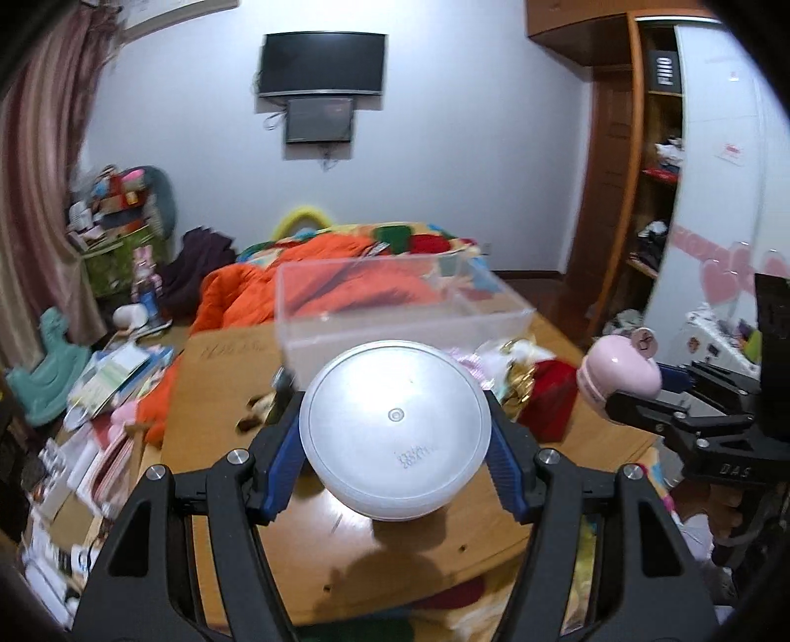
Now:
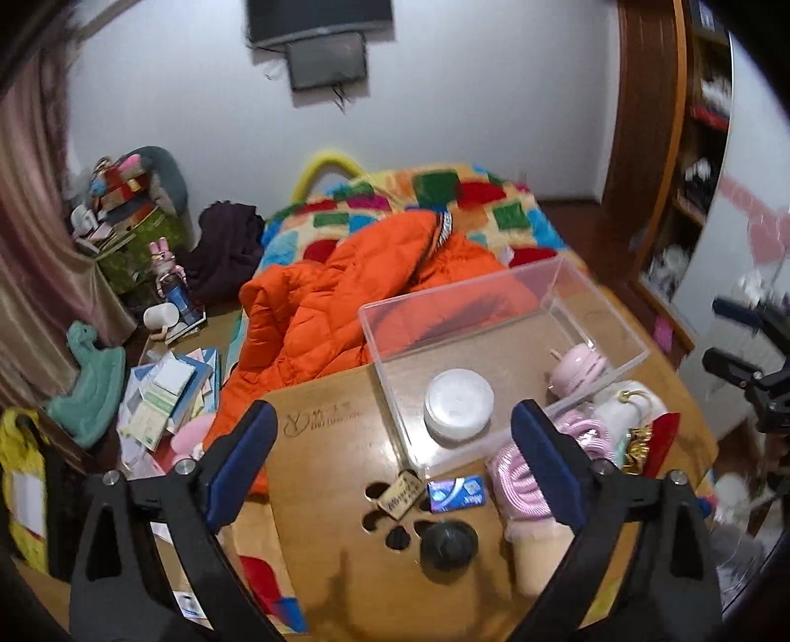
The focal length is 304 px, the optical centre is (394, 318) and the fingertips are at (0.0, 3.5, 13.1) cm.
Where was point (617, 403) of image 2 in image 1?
[501, 353]
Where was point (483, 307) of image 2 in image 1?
[393, 299]
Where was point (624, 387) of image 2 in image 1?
[508, 341]
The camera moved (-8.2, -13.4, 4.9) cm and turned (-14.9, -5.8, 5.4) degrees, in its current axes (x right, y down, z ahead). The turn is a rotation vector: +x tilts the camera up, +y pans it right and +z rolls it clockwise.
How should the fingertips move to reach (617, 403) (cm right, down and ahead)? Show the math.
Match in image 1: (501, 353)
Lens distortion: too large to triangulate
Depth ≈ 22.7 cm
Right of the camera ≈ 21.5 cm
Down from the camera ≈ 8.2 cm
From the fingertips = (right, down, depth) - fingertips = (21.5, 8.2, 22.7) - (0.0, 3.5, 13.1) = (21.5, 4.7, 9.6) cm
Between the fingers? no
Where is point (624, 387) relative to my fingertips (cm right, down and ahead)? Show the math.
Match in image 1: (508, 341)
Lens distortion: too large to triangulate
Depth ≈ 23.5 cm
Right of the camera ≈ 23.1 cm
Down from the camera ≈ 7.0 cm
From the fingertips = (right, down, depth) - fingertips = (23.1, 7.0, 23.5) - (0.0, 3.5, 13.1) = (23.1, 3.5, 10.4) cm
Between the fingers? no
